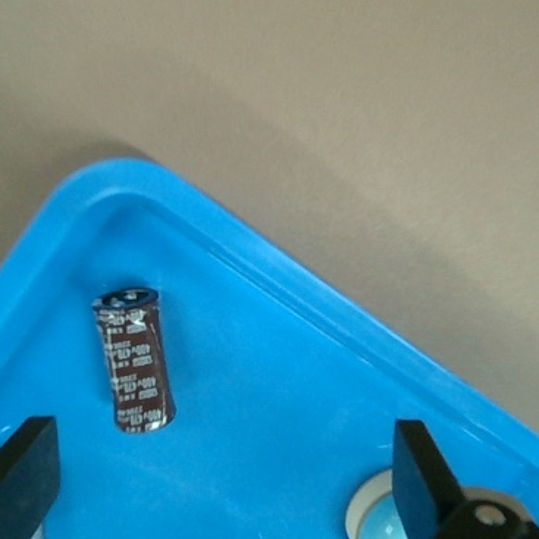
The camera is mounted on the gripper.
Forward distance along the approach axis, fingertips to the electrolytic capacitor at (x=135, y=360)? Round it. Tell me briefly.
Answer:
About 9 cm.
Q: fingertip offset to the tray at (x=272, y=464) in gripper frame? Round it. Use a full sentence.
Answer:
That's 2 cm to the right, 7 cm down and 13 cm forward.
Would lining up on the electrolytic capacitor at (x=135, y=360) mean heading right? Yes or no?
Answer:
no
